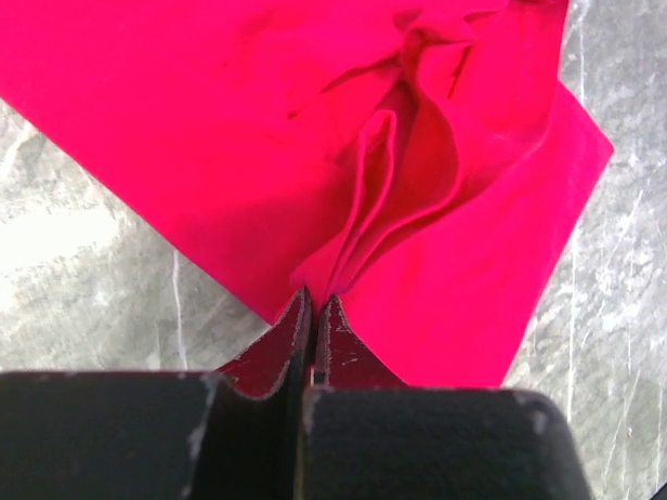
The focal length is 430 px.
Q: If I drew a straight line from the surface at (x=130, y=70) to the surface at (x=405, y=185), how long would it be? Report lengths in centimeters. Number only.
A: 13.8
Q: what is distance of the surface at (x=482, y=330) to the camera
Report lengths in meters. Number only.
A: 0.257
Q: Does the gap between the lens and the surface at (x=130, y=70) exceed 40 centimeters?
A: no
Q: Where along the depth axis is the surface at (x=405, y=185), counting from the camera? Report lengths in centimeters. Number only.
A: 21.6
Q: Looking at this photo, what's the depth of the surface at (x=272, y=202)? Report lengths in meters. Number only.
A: 0.212
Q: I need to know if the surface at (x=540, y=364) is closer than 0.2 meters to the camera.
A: no
